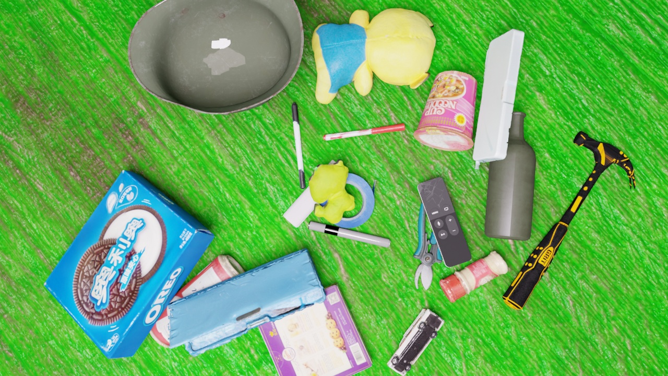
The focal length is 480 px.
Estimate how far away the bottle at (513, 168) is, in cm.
78.1
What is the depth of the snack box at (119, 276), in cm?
77.7
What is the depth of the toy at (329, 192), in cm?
78.1
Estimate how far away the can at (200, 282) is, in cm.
79.0
